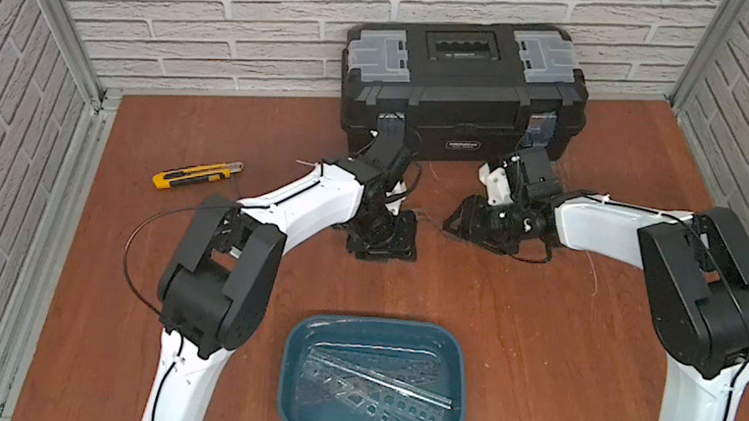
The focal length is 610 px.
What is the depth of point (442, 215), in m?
1.059
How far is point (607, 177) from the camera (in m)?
1.105
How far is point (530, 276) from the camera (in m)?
0.982
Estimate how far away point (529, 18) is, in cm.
113.2
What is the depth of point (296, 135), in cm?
116.8
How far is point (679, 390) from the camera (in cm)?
59.2
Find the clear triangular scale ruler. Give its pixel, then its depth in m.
(385, 401), 0.854 m
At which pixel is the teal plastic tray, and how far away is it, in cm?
(345, 379), 87.3 cm
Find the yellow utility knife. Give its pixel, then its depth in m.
(194, 173), 1.103 m
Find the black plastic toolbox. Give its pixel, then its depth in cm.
(503, 92), 100.7 cm
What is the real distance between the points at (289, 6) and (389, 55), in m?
0.217
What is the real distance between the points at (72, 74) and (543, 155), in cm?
89.2
